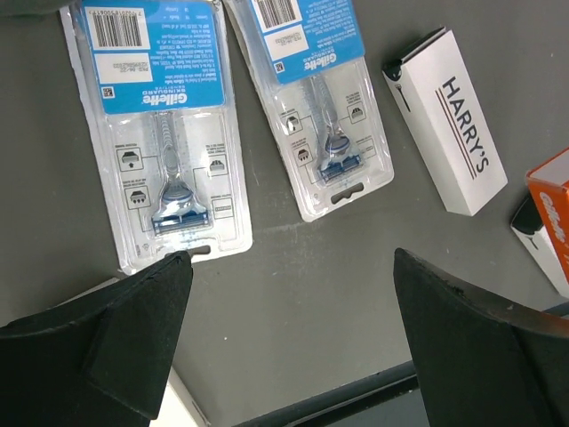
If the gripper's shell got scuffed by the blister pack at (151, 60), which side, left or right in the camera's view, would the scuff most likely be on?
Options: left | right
left
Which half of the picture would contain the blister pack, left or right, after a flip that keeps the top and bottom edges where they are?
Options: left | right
right
